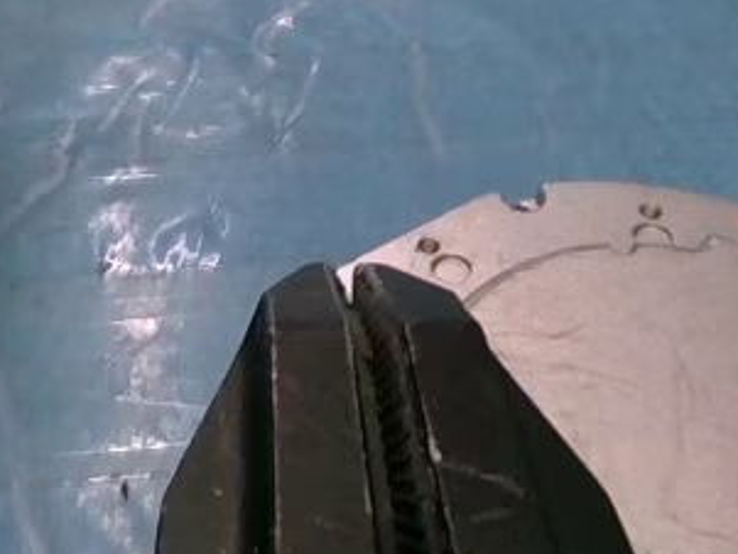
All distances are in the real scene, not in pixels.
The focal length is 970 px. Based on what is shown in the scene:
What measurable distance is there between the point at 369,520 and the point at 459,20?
0.21m

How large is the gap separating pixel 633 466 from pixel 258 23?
17.6 cm

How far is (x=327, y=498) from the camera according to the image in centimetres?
6.6

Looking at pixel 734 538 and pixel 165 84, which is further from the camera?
pixel 165 84

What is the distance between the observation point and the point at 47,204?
194 mm

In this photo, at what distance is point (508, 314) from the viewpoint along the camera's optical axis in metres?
0.13

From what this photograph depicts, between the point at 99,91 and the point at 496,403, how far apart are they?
0.569 ft

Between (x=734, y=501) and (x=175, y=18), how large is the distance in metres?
0.19

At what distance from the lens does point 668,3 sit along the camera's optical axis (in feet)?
0.90

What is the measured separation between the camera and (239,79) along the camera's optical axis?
0.760 feet

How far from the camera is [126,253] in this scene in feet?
0.61

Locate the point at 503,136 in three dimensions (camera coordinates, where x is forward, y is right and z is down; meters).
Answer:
(0.223, 0.030, -0.032)

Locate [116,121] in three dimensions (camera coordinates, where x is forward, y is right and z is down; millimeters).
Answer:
(215, -58, -36)

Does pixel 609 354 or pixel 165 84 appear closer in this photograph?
pixel 609 354

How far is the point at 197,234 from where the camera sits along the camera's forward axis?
19.1 centimetres

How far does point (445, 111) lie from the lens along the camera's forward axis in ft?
0.75

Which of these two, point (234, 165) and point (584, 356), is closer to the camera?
point (584, 356)

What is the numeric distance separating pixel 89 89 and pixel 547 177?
0.354ft

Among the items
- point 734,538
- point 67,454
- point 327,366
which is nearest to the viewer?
point 327,366

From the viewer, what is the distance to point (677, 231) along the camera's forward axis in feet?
0.46

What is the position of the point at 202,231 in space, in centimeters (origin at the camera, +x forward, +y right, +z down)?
(19.2, -3.4, -0.9)

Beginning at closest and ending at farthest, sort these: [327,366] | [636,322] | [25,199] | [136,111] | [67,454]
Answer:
[327,366]
[636,322]
[67,454]
[25,199]
[136,111]

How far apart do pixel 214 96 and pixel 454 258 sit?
110 mm
